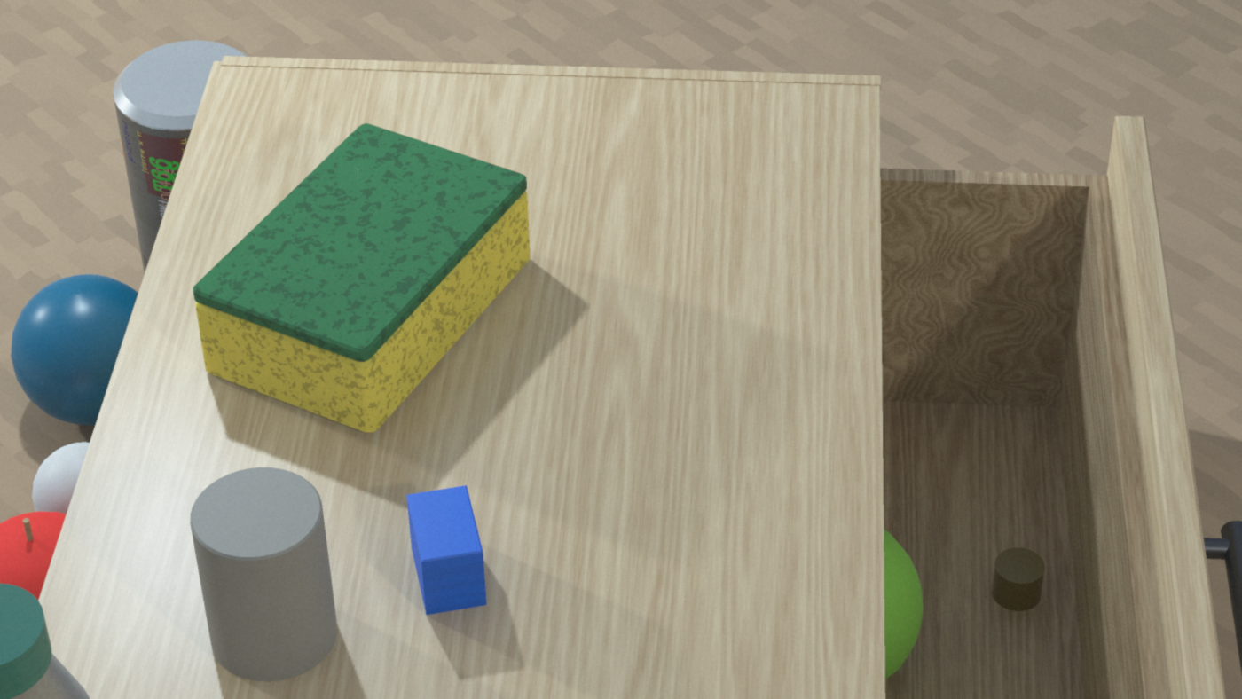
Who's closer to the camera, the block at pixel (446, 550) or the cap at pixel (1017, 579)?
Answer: The block
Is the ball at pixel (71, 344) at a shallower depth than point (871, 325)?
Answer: No
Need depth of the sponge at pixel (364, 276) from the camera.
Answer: 903 mm
